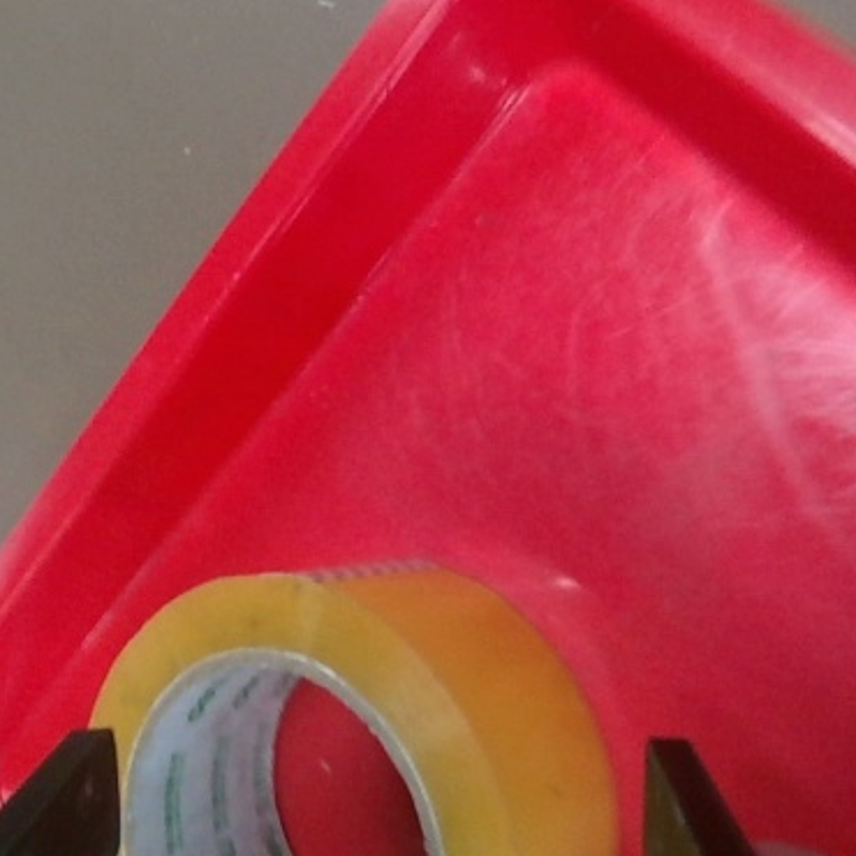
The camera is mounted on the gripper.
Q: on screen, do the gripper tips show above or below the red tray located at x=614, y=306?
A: below
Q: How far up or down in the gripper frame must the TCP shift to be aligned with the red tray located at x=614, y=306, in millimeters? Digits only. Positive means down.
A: -83
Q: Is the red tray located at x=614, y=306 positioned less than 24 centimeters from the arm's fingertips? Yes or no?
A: yes
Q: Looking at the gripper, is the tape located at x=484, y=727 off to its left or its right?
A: right
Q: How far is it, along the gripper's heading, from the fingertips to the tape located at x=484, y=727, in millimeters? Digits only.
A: 7
